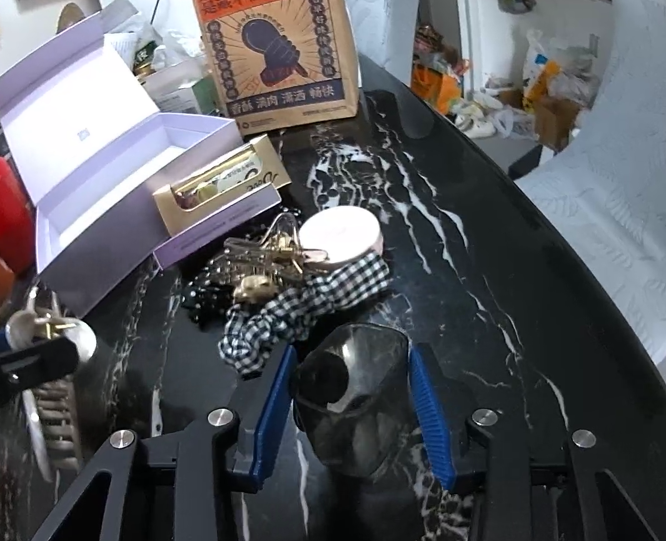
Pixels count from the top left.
Depth comparison between point [165, 188] and point [350, 120]: which is farther? Answer in JSON.
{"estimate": "point [350, 120]"}
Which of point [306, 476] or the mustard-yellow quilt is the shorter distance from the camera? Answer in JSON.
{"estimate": null}
Is point [462, 378] or is the pink round compact the farther one from the camera? Answer in JSON.
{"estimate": "pink round compact"}
What depth does the camera see the marble table near [499, 271] at in m? Answer in JSON.
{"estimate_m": 0.183}
Tell me the distance from the viewpoint to point [356, 34]. Report lengths in m. Answer in JSON.
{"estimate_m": 0.687}
